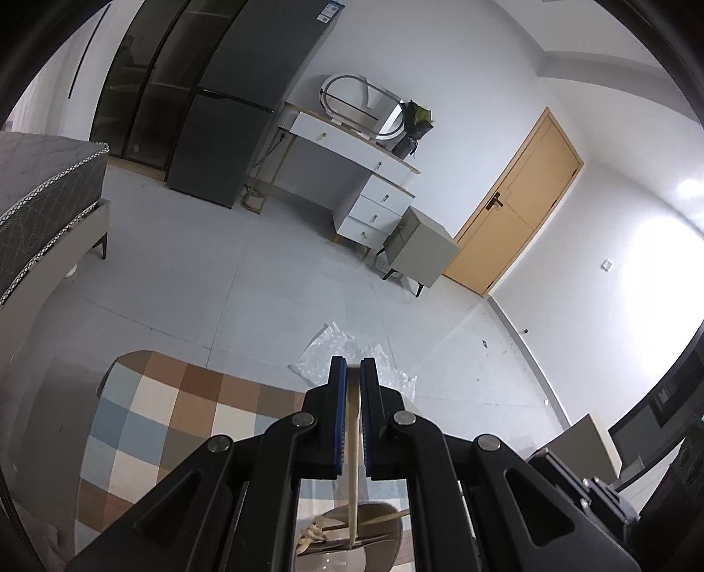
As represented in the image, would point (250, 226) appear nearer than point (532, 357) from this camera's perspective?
Yes

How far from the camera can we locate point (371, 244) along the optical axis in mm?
1874

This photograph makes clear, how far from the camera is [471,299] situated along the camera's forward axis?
2662 millimetres

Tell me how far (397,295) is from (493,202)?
146.2 cm

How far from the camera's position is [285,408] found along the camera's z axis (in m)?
0.409

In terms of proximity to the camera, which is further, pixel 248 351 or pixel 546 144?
pixel 546 144

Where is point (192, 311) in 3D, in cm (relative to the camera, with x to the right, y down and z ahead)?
(-56.2, 3.9, 84.5)

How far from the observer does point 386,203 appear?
5.505 feet

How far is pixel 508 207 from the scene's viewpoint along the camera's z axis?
2275mm

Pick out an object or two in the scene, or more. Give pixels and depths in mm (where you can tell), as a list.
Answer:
- checked rug [167, 422]: 281 mm
- cream chopstick [353, 474]

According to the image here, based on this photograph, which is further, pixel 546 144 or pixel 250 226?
pixel 546 144

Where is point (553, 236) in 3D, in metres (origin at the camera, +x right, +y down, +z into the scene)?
(2.253, -0.705, 2.345)

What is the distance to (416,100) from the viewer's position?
1568 millimetres

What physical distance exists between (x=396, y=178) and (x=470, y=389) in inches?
53.00

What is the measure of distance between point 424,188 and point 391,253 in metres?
0.754

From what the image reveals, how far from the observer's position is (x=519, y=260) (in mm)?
2720

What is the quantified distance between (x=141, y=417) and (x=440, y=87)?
236.4 cm

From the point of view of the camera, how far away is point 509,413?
1.409 metres
